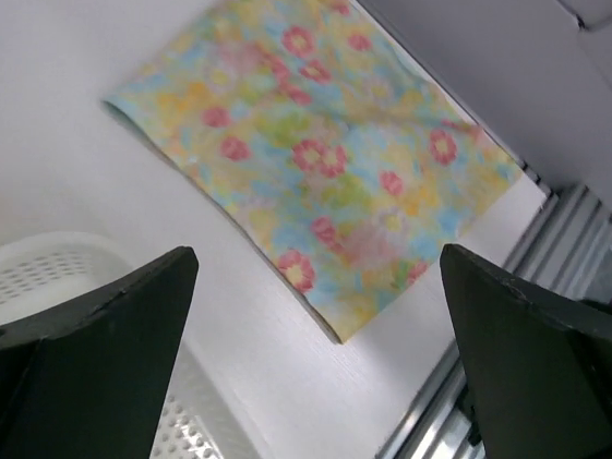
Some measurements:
The approach depth from the fingertips to the white basket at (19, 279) is about 8.6 centimeters.
Centering the tool tip on the white basket calls for a sideways translation of 24.3 centimeters left.
